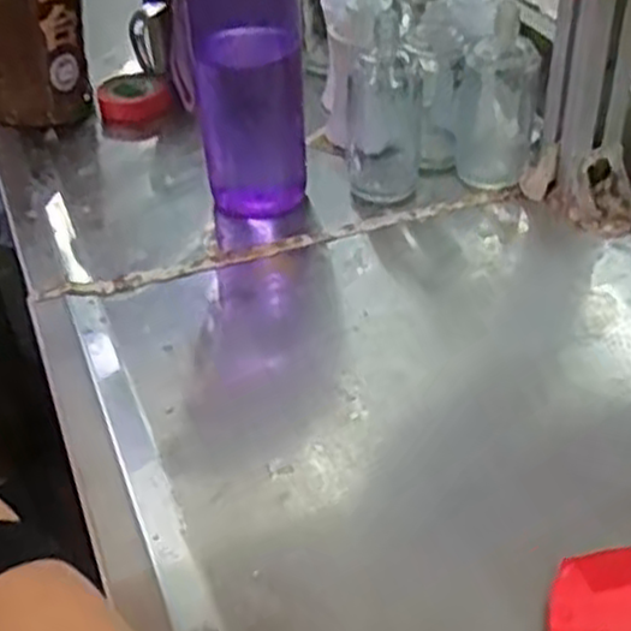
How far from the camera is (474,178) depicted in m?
0.686

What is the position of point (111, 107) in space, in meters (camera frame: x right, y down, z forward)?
(-0.170, -0.169, 0.769)

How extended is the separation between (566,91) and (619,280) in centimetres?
13.6

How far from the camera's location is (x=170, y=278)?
59.5 centimetres

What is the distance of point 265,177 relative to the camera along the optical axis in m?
0.661

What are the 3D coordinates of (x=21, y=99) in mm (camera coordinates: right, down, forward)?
(-238, -171, 750)

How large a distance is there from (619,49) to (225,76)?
25.6 centimetres

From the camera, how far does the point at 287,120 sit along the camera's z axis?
62.7cm

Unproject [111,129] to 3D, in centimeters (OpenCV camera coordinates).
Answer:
(-17.1, -15.2, 77.2)

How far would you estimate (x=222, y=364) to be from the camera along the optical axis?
678 mm

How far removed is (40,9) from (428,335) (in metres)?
0.399

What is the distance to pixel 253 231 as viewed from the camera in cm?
63.8

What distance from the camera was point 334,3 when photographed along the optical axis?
2.319 ft

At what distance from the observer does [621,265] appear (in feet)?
1.939

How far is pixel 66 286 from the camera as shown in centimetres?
57.6

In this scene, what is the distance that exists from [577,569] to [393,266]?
381 mm
